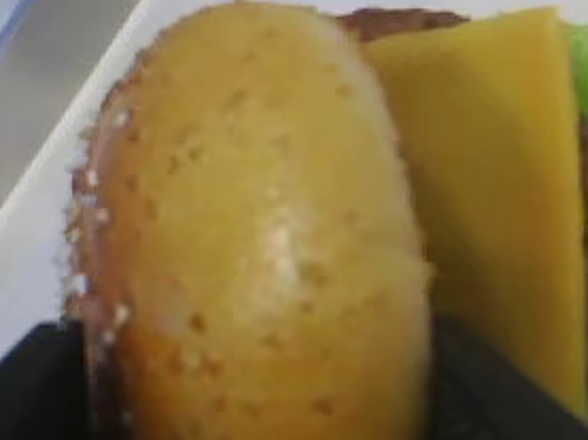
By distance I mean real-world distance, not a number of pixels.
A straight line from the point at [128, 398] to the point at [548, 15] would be 3 inches long.
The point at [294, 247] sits 4 inches from the camera.
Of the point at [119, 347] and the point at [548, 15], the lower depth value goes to the point at [119, 347].
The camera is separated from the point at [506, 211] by 6 inches.
